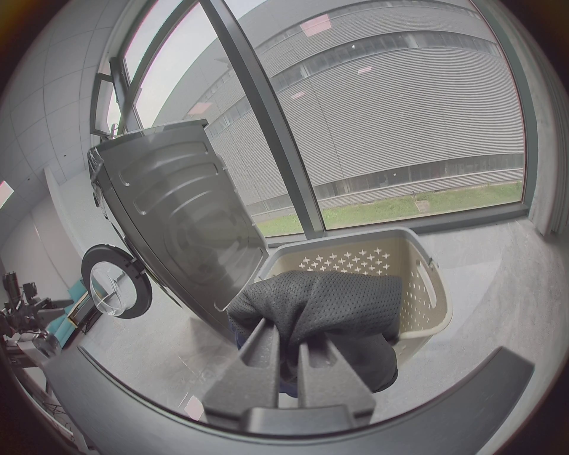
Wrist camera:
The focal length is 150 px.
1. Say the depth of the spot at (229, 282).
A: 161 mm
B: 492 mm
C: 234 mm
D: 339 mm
B: 492 mm
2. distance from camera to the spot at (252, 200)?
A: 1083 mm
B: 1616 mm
A: 1083 mm
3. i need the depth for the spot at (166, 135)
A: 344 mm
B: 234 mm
A: 344 mm
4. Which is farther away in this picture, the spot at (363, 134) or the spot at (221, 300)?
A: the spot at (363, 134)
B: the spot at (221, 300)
A: the spot at (363, 134)
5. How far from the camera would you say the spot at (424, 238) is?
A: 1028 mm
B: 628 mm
B: 628 mm
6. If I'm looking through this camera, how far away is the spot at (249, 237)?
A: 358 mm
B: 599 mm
B: 599 mm
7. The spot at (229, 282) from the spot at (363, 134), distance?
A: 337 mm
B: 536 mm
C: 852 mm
C: 852 mm
